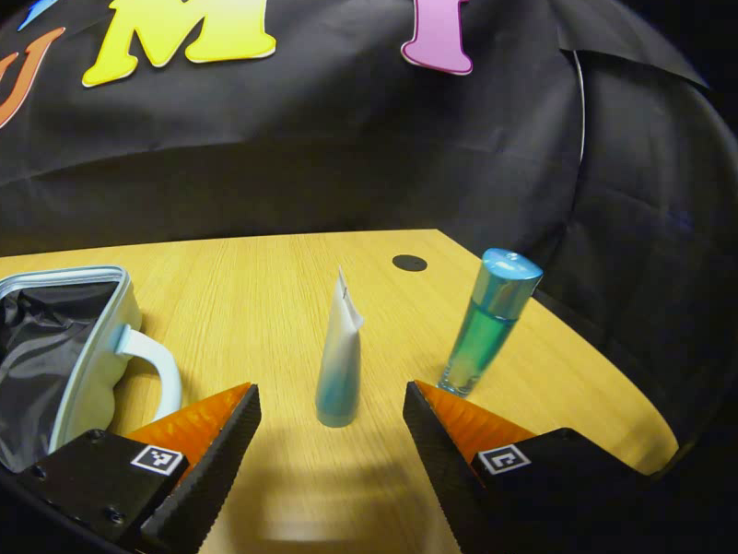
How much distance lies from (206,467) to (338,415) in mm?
129

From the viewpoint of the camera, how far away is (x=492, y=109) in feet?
1.539

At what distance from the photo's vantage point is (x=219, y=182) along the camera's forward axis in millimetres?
394

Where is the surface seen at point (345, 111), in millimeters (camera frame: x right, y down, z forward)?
(-30, -301, 398)

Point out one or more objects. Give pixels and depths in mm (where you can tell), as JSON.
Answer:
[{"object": "suitcase", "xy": [55, 355]}, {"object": "pale carry handle", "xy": [164, 362], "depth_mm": 164}, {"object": "wooden table", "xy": [267, 290], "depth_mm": 342}, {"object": "squeeze tube", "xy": [339, 364]}, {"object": "blue-green bottle", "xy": [488, 323], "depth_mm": 173}]

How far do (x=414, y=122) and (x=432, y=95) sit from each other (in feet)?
0.246

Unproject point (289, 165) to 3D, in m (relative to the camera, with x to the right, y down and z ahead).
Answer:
(-0.123, -0.201, 0.420)

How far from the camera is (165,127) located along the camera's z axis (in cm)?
30.6

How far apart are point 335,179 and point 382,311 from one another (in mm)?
271

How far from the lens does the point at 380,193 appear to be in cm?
50.2

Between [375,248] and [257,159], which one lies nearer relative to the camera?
[257,159]

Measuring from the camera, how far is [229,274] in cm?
36.3

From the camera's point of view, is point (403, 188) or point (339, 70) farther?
point (403, 188)

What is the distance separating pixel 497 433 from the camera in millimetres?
90

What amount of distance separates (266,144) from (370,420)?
0.433 meters

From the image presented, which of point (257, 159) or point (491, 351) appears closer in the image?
point (491, 351)

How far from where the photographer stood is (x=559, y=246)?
66.0 cm

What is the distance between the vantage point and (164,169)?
0.343 m
